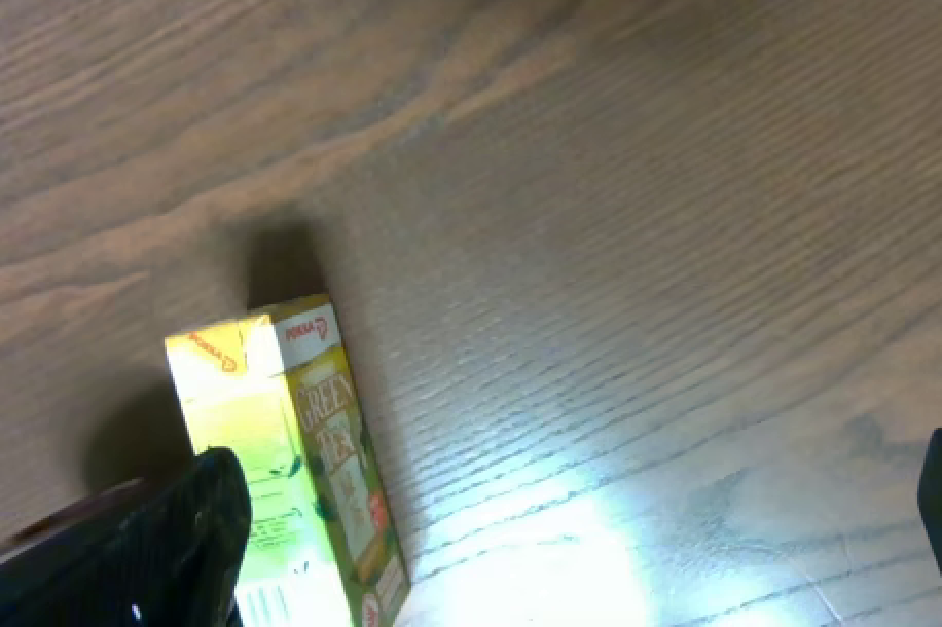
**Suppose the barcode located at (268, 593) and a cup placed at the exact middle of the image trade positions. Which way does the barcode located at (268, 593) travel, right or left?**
Right

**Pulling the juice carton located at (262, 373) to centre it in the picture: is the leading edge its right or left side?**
Right

